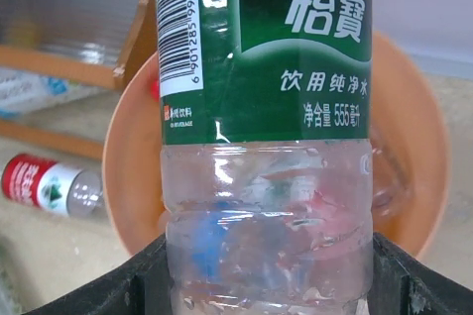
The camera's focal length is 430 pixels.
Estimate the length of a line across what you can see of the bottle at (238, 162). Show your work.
True size ≈ 5.9 cm
Opposite edges: (161, 163), (371, 162)
Size in the image = √((371 − 161)² + (163 − 162)²) = 210 px
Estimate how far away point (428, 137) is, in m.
0.30
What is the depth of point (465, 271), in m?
0.49
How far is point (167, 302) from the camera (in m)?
0.12
